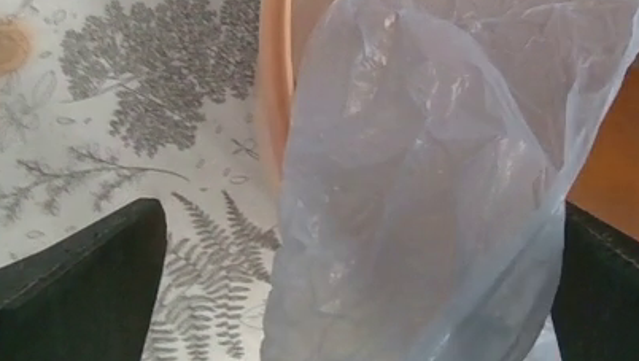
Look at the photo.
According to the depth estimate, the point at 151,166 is 38.5 centimetres from the camera.
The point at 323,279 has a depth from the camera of 13.5 centimetres.
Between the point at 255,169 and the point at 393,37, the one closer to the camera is the point at 393,37.
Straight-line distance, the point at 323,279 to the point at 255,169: 26.4 centimetres.
